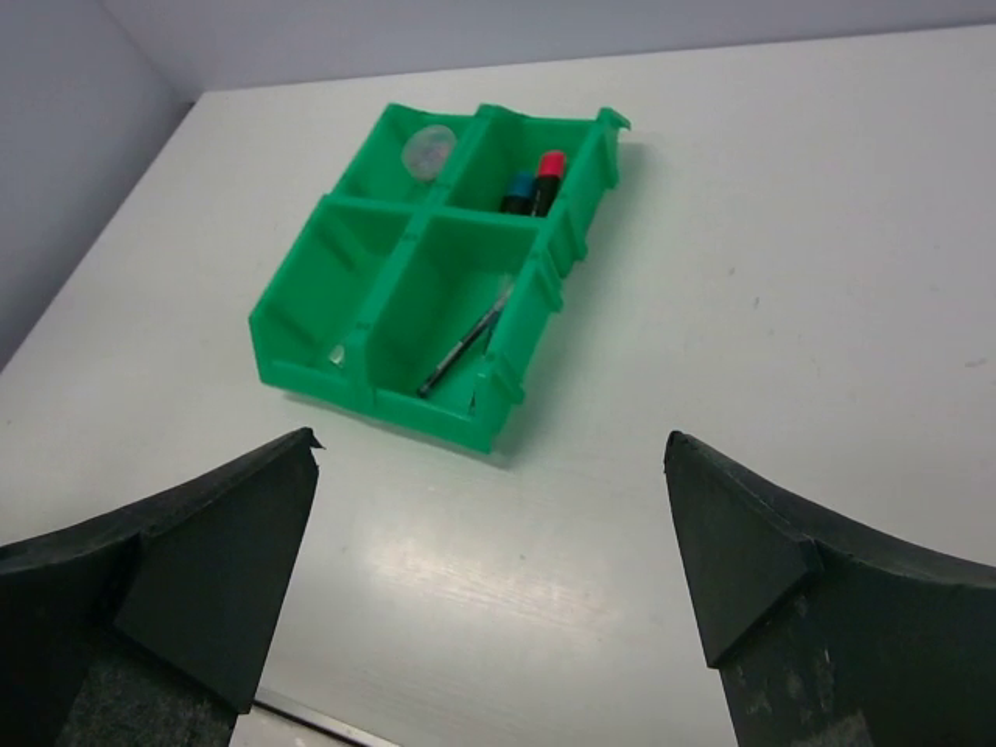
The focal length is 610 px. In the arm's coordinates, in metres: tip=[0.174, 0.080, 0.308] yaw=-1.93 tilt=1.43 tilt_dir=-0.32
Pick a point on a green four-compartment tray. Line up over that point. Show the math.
Green four-compartment tray: at (399, 260)
Going straight down, the gripper lands at: (648, 631)
Offset right in the picture: about -0.156 m
Offset up in the picture: about 0.273 m
Picture right, in the arm's axes = (cos(yaw), sin(yaw)) = (cos(-1.93), sin(-1.93)) = (-0.352, -0.936)
Picture up, in the arm's axes = (-sin(yaw), cos(yaw)) = (0.936, -0.352)
Move = offset right * picture right + offset up * picture up = -0.156 * (-0.352, -0.936) + 0.273 * (0.936, -0.352) = (0.310, 0.050) m
Target = tip + move = (0.174, 0.080) + (0.310, 0.050) = (0.484, 0.130) m
Length of the move = sqrt(0.310^2 + 0.050^2) = 0.314 m
Lined up already (within 0.02 m)? 0.314 >= 0.02, so no
